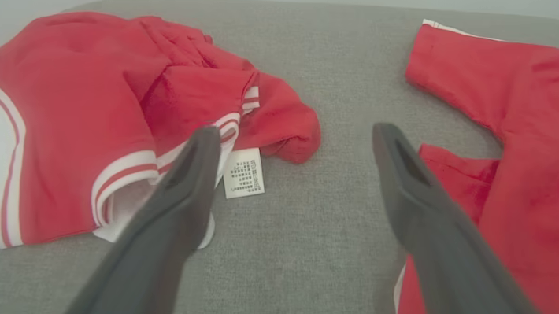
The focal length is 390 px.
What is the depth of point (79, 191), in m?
0.213
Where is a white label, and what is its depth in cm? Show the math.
Location: (242, 172)
Opposite edges: (239, 150), (245, 196)
Size in pixels = sqrt((245 - 239)^2 + (196 - 150)^2) = 46 px
Physical size: about 3.0 cm
Distance = focal length * physical size / size in pixels = 390 * 3.0 / 46 = 25.4 cm
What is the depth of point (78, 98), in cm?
22.6
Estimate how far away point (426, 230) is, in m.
0.073
